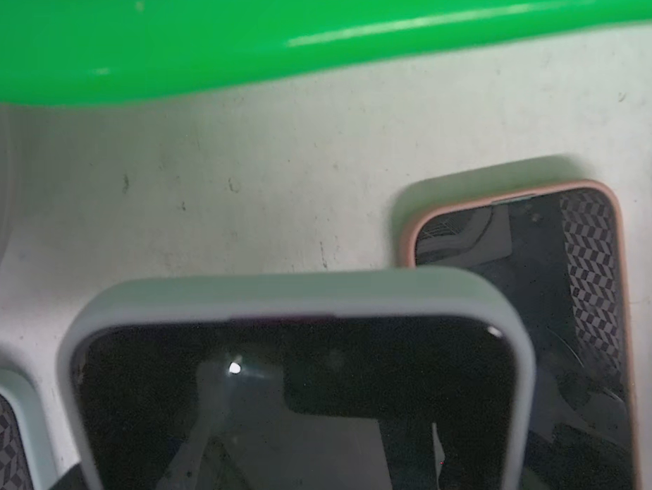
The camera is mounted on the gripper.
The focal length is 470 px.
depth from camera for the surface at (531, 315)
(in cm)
18.0 cm

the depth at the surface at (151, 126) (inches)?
5.6 in

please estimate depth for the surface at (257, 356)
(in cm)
7.1 cm

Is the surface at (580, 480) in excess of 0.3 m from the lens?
No

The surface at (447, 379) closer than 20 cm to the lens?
Yes

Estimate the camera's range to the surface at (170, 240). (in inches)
5.9 in

